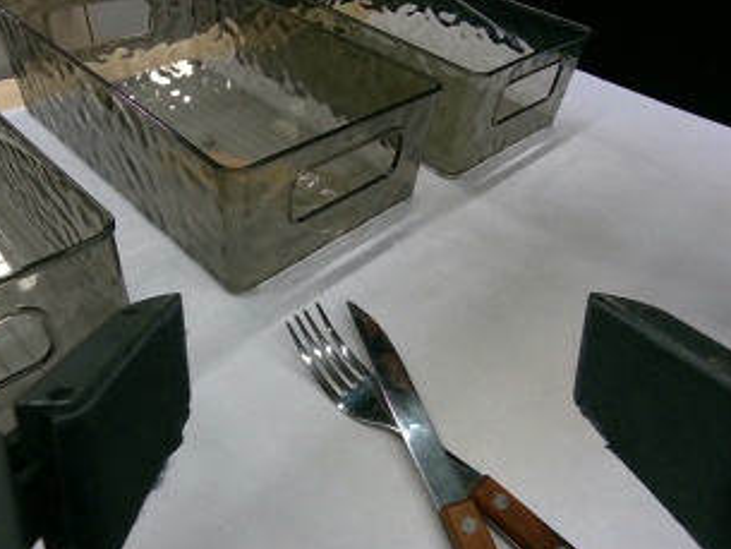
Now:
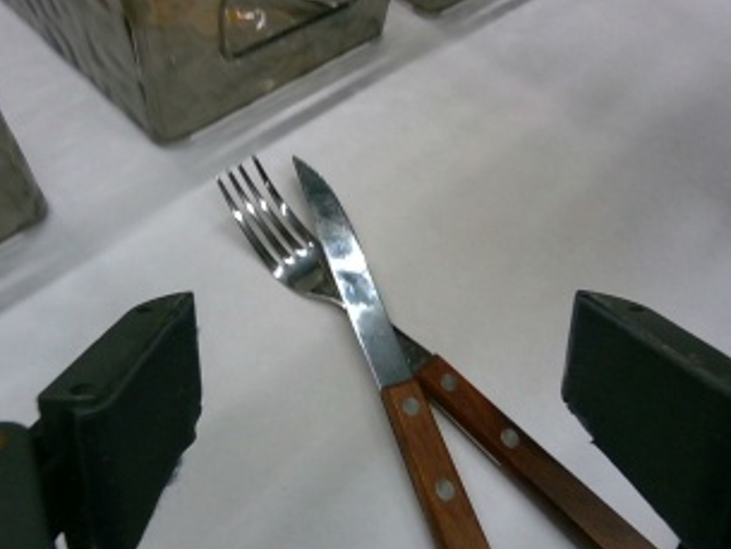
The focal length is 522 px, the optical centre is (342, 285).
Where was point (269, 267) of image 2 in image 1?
[332, 399]
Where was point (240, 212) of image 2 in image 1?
[306, 350]
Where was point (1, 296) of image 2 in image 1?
hidden
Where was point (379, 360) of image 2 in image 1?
[436, 482]
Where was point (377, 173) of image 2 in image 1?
[418, 312]
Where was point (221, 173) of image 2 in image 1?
[287, 316]
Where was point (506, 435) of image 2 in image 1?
out of view
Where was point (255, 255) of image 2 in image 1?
[319, 388]
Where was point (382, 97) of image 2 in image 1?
[417, 246]
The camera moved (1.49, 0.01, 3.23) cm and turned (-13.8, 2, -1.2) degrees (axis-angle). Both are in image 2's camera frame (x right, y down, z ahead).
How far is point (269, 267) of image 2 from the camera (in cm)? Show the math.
In image 1: (332, 399)
Lens distortion: small
Corrected for the turn = (332, 399) rotated by (13.8, -2, 1.2) degrees = (313, 271)
Shift in x = 313 − 269 = 44 px
Pixels from centre = 313 − 342 = -29 px
Depth = (focal length × move right − pixels from centre × move ahead) ÷ shift = (522 × 1.49 − (-29) × 3.23) ÷ 44 = (777.78 − (-93.67)) ÷ 44 = 871.45 ÷ 44 = 19.8 cm
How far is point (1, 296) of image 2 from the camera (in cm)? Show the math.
In image 1: hidden, so can't triangulate
Estimated depth ≈ 18.4 cm
